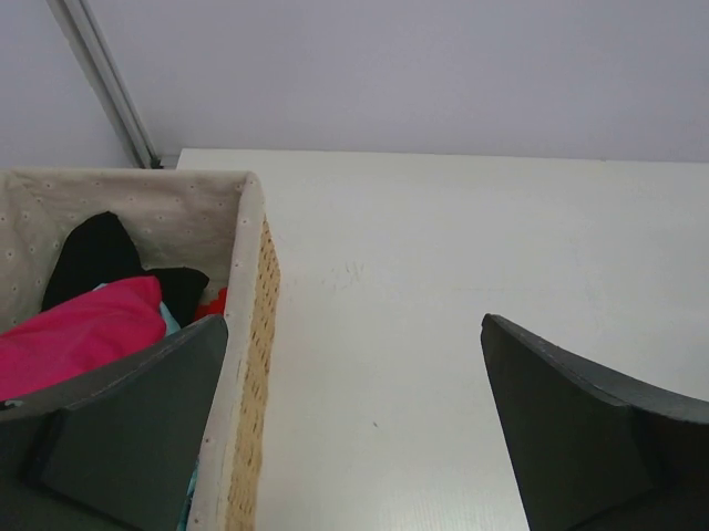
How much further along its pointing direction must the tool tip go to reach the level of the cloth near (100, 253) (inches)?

I'd say 8.7 in.

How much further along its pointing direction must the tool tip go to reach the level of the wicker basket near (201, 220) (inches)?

I'd say 10.1 in.

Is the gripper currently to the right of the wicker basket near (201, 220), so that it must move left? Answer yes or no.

Yes

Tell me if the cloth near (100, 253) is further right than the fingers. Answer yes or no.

No

